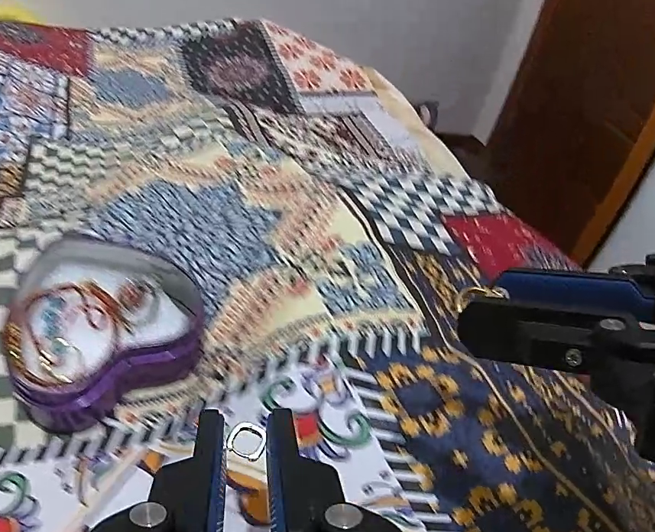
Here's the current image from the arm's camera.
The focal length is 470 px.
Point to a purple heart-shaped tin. (105, 341)
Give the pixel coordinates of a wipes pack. not visible
